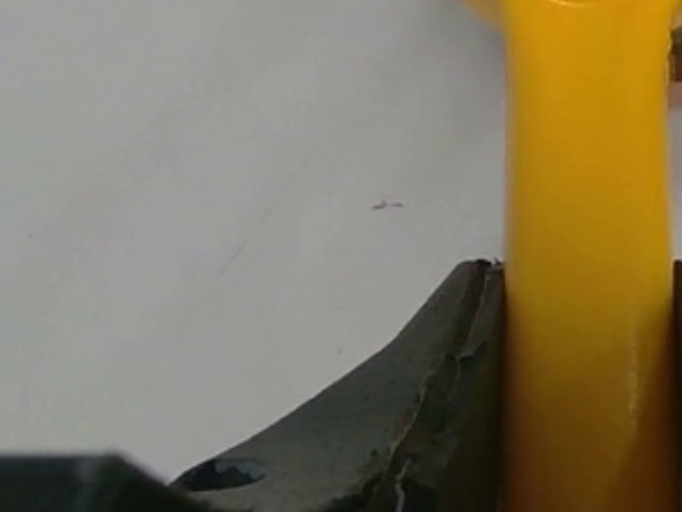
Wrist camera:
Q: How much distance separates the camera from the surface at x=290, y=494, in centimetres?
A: 7.0 centimetres
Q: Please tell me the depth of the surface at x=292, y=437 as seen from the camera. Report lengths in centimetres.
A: 8.8 centimetres
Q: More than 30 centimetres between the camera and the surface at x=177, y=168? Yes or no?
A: Yes
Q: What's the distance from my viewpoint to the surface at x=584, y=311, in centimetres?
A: 12.0 centimetres
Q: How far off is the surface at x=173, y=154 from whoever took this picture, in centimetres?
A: 42.4 centimetres
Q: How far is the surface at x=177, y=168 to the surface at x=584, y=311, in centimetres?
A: 31.9 centimetres
